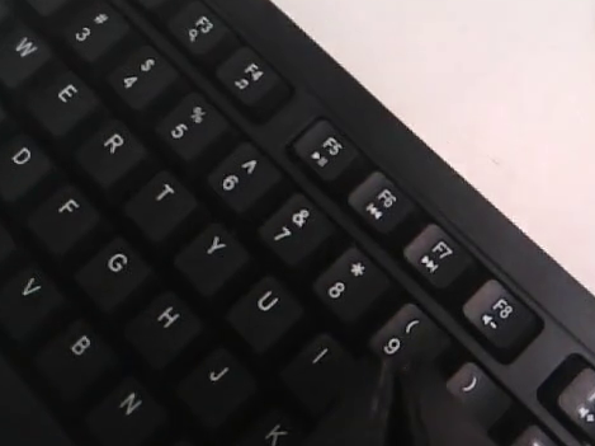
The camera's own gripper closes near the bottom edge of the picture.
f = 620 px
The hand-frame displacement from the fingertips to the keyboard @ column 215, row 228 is 0.042 m to the left, 0.028 m up and 0.045 m forward.
